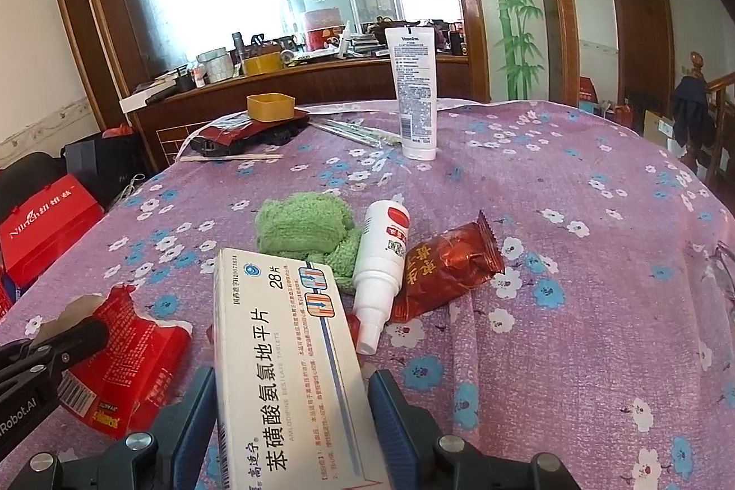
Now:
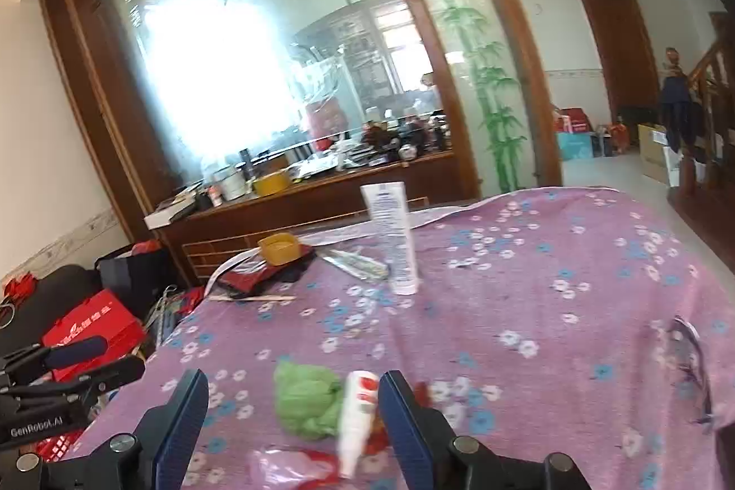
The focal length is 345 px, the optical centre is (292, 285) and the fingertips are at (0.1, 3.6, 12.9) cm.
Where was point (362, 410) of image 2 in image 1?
[391, 249]
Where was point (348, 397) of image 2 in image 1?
[371, 230]
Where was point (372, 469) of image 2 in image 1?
[403, 343]
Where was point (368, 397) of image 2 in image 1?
[399, 233]
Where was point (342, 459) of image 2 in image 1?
[362, 319]
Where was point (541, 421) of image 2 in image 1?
[612, 306]
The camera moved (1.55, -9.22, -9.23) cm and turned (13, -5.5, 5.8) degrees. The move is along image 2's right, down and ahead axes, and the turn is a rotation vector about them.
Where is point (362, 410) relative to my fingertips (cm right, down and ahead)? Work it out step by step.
Same point in image 1: (391, 249)
Lens distortion: too large to triangulate
Estimated depth ≈ 28.0 cm
Right of the camera ≈ 6.1 cm
Down from the camera ≈ 10.8 cm
Offset = (right, down, depth) - fingertips = (6.1, 10.8, 28.0) - (0.1, 3.6, 12.9) = (6.0, 7.2, 15.1) cm
Would the fingertips close on that exact spot? no
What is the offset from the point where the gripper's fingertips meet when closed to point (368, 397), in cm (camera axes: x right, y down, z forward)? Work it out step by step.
Same point in image 1: (399, 233)
Lens distortion: too large to triangulate
Estimated depth ≈ 28.7 cm
Right of the camera ≈ 6.7 cm
Down from the camera ≈ 9.8 cm
Offset = (right, down, depth) - fingertips = (6.7, 9.8, 28.7) - (0.1, 3.6, 12.9) = (6.6, 6.2, 15.8) cm
Would the fingertips close on that exact spot? no
